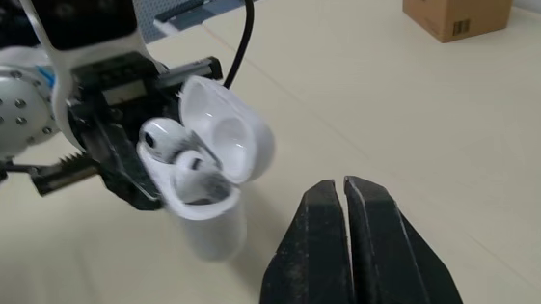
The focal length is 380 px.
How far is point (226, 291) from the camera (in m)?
0.295
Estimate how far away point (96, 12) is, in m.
0.170
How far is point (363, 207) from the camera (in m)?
0.078
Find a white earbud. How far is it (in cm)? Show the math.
Location: (200, 184)
Edges: (201, 153), (201, 204)
Size in the image = 204 - 153 = 51 px
Real size ~ 1.5 cm
Depth = focal length * real size / size in the image = 380 * 1.5 / 51 = 11.2 cm
